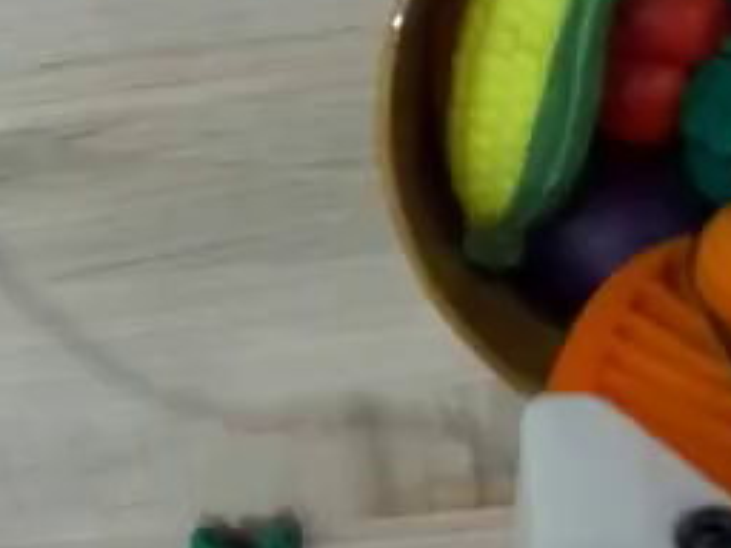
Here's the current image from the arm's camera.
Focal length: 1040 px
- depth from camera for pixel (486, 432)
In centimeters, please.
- 32.0 centimeters
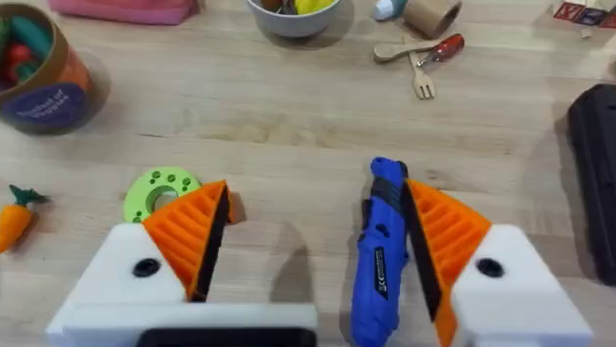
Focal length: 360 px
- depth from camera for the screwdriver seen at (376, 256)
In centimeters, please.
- 36.3 centimeters
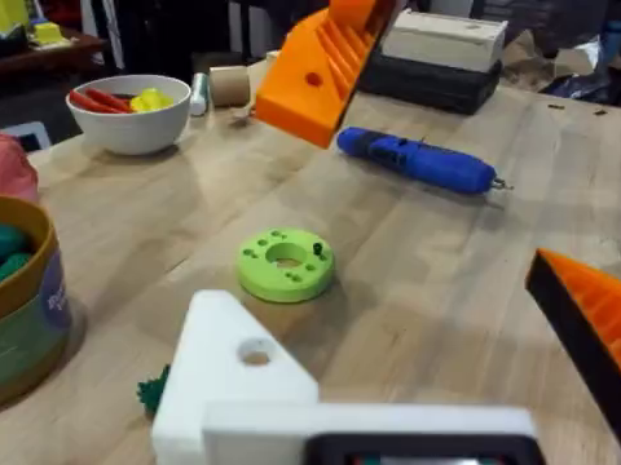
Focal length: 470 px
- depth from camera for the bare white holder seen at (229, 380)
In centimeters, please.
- 13.2 centimeters
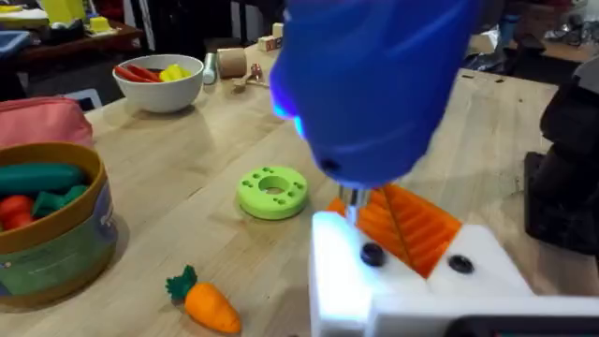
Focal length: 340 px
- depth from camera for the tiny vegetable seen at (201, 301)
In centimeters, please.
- 28.5 centimeters
